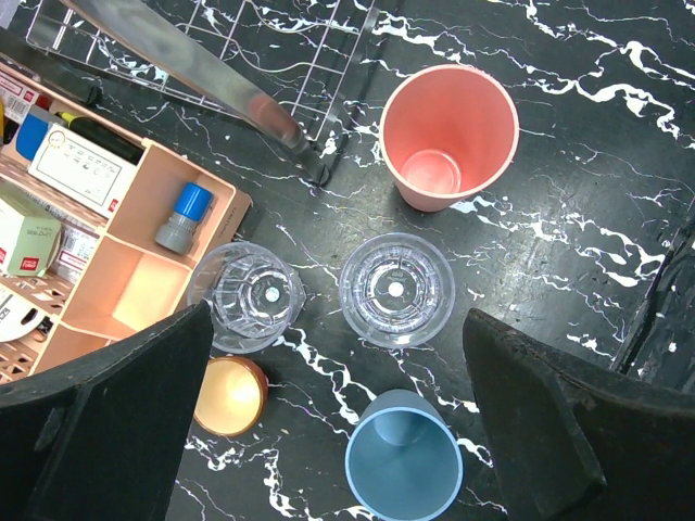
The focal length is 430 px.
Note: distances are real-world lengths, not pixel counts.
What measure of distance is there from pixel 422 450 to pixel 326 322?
139mm

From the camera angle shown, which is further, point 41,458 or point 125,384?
point 125,384

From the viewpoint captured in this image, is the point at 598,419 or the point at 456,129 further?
the point at 456,129

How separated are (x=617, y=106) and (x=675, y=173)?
7.7cm

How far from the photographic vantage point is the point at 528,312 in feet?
1.244

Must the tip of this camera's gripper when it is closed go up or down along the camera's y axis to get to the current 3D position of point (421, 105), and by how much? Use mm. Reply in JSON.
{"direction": "up", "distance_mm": 133}

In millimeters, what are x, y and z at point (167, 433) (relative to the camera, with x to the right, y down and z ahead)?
(-46, 46, 113)

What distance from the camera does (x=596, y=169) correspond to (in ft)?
1.241

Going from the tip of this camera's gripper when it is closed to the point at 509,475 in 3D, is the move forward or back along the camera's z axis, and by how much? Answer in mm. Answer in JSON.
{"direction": "back", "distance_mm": 43}

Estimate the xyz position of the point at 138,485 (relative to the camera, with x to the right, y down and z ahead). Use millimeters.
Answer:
(-46, 51, 97)

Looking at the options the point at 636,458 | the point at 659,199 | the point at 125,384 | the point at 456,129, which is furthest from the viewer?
the point at 659,199

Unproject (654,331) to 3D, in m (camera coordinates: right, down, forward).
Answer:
(0.275, 0.060, 0.367)

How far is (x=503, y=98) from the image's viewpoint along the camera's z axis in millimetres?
267

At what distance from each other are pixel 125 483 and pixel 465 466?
35.4cm

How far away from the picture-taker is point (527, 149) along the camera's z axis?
38.7 centimetres

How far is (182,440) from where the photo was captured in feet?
0.407

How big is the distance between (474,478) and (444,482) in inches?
3.97

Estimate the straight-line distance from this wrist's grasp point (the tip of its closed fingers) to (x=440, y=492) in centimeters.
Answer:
21.2

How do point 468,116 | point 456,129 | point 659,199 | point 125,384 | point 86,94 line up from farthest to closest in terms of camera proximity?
point 86,94, point 659,199, point 456,129, point 468,116, point 125,384

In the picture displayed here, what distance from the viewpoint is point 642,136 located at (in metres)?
0.375

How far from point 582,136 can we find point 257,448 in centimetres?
41.6

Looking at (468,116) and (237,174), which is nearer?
(468,116)

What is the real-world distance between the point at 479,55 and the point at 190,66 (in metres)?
0.292

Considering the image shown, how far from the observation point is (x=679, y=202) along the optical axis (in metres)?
0.369

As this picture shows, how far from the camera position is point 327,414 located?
396mm

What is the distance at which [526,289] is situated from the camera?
38.0 centimetres

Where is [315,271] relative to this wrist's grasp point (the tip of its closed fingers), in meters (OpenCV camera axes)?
(-0.021, -0.011, 0.255)
